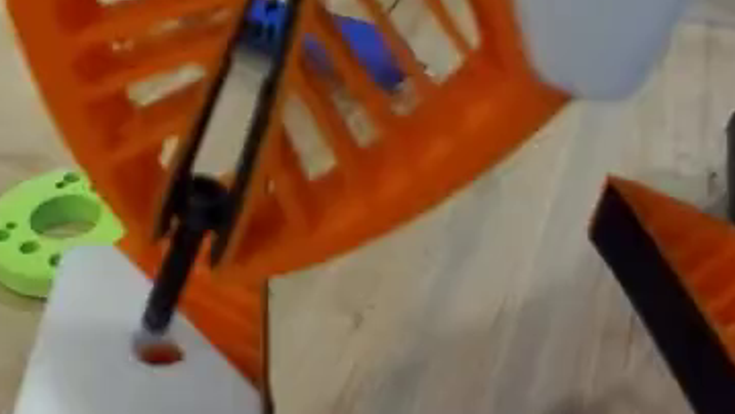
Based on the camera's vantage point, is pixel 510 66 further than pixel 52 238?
No

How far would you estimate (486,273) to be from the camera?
1.398ft

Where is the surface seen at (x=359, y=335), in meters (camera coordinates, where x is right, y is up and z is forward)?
(-0.005, -0.063, 0.378)

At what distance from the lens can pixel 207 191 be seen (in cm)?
13.9

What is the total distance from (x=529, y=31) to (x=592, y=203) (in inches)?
15.66

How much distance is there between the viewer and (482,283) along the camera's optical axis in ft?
1.378

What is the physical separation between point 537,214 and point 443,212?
0.058 meters

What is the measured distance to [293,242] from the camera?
0.127m

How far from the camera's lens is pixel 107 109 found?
123 millimetres

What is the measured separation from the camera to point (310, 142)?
0.500 m

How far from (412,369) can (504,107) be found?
26.8 centimetres

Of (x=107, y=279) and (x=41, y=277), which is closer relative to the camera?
(x=107, y=279)

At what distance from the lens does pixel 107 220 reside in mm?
383

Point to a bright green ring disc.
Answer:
(39, 232)

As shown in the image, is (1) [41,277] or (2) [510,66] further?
(1) [41,277]

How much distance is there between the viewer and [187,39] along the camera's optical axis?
0.112 meters

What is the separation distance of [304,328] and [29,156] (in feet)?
0.713

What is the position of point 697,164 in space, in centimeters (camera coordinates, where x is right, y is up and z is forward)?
(21.7, 2.9, 53.8)

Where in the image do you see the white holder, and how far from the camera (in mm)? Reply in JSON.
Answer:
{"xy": [119, 404], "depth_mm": 114}
